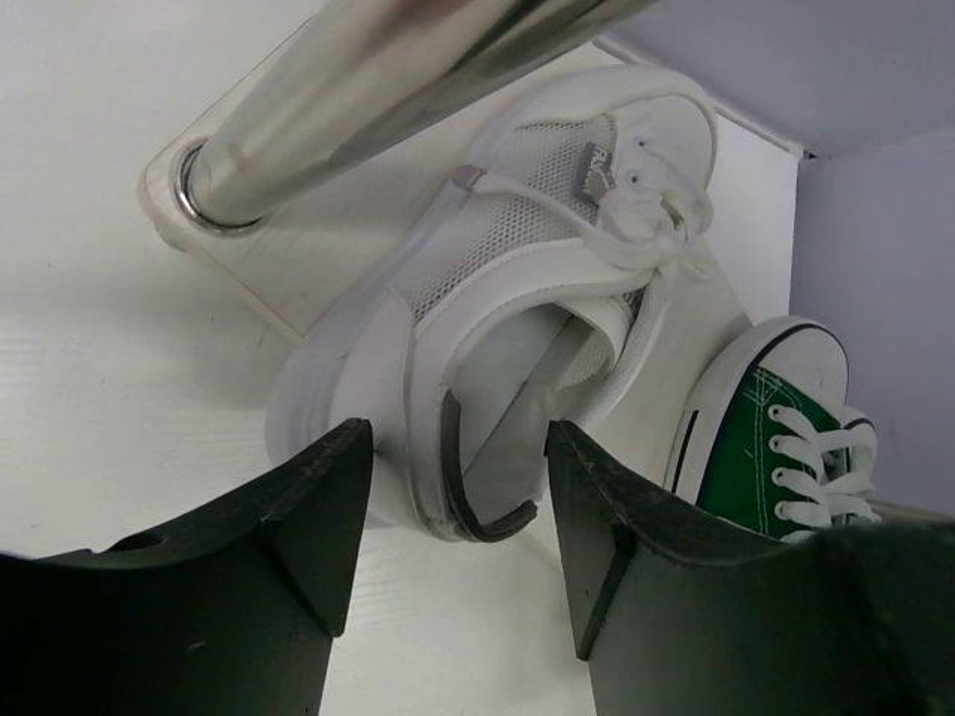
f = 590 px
Prompt: To set a cup at the far right of the pair in the image, next to which object should it go, the green sneaker at [773, 455] or the white sneaker at [564, 287]?
Response: the green sneaker

Prompt: Would a student be correct in claiming the camera is closer to the white sneaker at [564, 287] than to the green sneaker at [773, 455]?
Response: yes

Prompt: If this photo were rotated 90 degrees counterclockwise, would the white sneaker at [564, 287] end up below or above the green sneaker at [773, 455]?
Response: below

Prompt: A rope from the camera is just long enough to reach the white sneaker at [564, 287]. Would it reach the green sneaker at [773, 455] too?
Response: no

